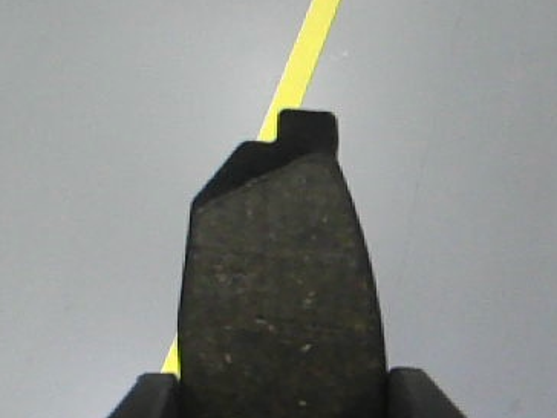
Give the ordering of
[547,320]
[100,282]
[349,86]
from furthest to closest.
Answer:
[349,86] > [100,282] > [547,320]

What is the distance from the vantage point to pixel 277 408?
0.384ft

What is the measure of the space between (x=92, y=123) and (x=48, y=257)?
0.30 meters

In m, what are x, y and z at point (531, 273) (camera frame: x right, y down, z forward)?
(0.395, 0.101, 1.181)

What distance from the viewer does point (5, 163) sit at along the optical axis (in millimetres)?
1429

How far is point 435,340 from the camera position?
113.8 centimetres

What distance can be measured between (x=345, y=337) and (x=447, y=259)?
1123 millimetres

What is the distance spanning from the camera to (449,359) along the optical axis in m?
1.12

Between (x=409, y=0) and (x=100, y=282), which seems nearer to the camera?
(x=100, y=282)

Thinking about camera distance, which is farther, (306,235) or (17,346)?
(17,346)

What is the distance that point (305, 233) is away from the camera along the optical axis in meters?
0.14

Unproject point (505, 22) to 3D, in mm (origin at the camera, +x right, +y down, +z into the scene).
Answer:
(440, -361, 1488)

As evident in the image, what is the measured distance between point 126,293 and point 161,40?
58.3 centimetres

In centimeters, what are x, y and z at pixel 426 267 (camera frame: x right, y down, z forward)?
(23.7, 9.3, 121.1)

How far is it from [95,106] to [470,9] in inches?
29.88

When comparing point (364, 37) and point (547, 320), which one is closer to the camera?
point (547, 320)

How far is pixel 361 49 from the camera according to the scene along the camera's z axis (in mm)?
1492

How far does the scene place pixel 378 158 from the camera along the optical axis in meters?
1.34

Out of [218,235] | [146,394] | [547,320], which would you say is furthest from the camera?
[547,320]

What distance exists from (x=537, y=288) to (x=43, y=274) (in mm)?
802

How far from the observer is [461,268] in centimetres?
120.1

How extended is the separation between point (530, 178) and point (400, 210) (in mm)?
225

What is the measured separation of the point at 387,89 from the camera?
1427 millimetres
